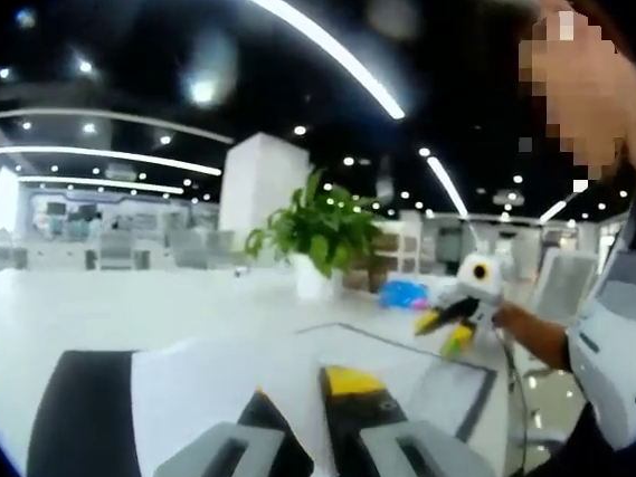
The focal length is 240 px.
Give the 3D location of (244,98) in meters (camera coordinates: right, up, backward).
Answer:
(-1.003, 1.940, -2.754)

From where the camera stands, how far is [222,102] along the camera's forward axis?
2762 millimetres

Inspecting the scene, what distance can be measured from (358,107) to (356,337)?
125.75 inches

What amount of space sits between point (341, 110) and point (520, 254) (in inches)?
182.23

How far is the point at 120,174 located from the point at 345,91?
16.118ft

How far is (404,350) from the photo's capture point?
33.7 centimetres

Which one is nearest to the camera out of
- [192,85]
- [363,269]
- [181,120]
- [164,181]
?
[363,269]

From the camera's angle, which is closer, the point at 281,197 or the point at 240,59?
the point at 240,59

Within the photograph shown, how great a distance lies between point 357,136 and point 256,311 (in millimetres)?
3685

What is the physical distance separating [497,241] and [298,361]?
549.7 centimetres

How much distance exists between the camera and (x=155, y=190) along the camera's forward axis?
4.698 metres

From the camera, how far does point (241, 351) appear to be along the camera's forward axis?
0.299 m

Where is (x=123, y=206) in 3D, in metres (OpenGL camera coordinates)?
(-4.397, 0.824, -4.016)

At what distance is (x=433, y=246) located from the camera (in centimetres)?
495.9

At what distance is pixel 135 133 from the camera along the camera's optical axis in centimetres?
295.8

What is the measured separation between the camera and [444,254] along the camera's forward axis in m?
4.795

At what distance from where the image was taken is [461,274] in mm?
326

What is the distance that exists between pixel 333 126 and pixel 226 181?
6.231ft

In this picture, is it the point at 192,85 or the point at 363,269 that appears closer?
the point at 363,269

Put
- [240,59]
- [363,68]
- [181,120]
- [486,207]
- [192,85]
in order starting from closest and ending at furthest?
[363,68] < [240,59] < [192,85] < [181,120] < [486,207]

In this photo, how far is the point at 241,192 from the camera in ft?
10.800

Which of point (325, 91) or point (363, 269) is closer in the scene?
point (363, 269)

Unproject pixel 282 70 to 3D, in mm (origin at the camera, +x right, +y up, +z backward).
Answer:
(-410, 1972, -2255)
